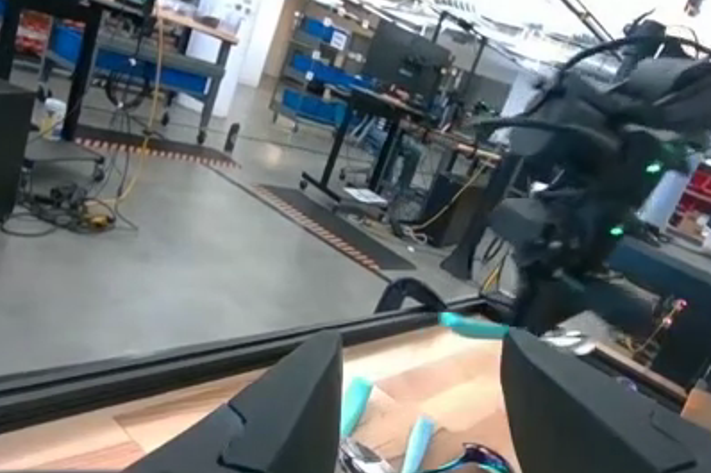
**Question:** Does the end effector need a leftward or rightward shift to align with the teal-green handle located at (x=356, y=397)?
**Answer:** I'm going with left.

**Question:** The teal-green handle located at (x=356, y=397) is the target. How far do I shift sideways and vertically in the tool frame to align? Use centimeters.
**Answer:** The gripper should go 2.3 centimeters to the left and 21.1 centimeters down.

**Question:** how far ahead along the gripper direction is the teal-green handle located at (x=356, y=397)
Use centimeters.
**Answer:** 30.2 centimeters or so.

